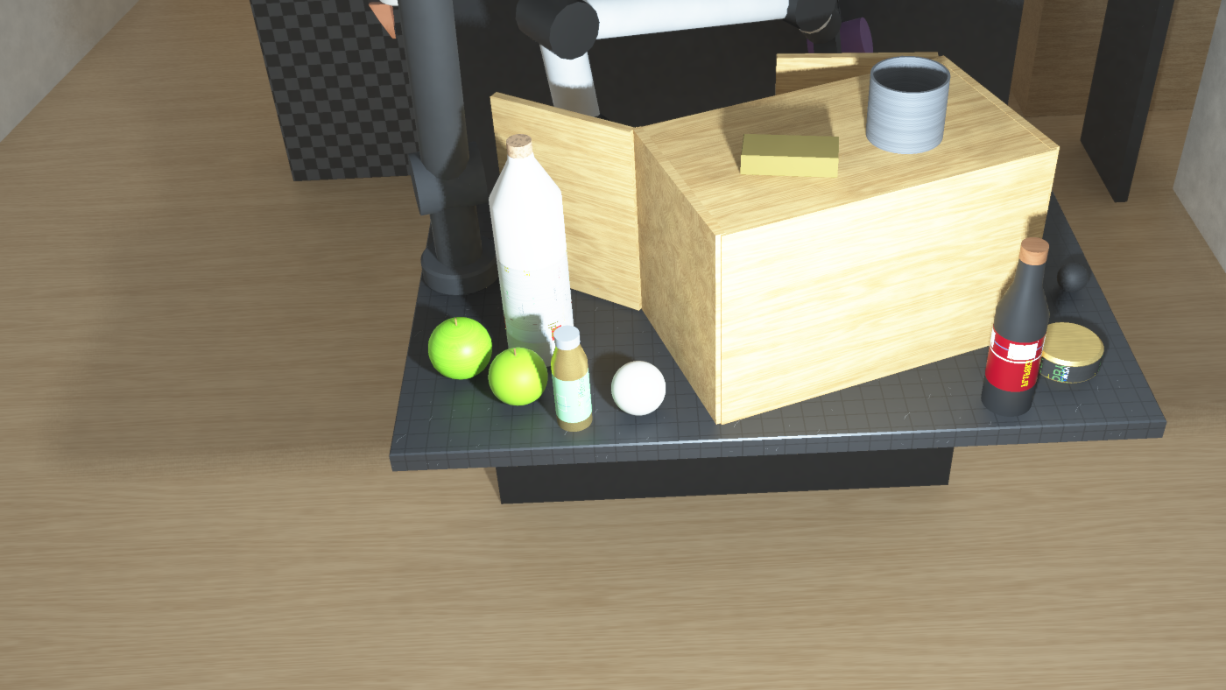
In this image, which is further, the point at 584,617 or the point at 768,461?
the point at 768,461

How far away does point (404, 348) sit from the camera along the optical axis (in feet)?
10.56

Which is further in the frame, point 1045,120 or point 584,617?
point 1045,120

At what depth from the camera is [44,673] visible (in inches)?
98.83

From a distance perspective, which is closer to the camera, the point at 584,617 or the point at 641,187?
the point at 641,187

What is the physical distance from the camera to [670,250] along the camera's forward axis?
5.188 feet

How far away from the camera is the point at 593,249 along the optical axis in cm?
174.5

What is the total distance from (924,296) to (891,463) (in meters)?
1.21

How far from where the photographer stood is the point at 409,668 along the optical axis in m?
2.48

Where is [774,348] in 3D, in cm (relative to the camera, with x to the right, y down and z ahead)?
(19.1, 0.5, 154.2)

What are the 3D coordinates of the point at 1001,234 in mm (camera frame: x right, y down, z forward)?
(465, -133, 1563)

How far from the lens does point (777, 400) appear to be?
5.239ft

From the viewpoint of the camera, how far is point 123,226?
3716 mm

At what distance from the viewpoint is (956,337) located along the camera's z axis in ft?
5.40

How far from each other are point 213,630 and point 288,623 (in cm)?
14.8

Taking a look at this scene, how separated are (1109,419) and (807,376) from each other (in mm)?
360

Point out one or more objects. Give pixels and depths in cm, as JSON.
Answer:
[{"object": "ball", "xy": [638, 388], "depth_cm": 156.4}, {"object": "can", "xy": [1070, 353], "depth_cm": 160.3}]

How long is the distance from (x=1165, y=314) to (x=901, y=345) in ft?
6.03
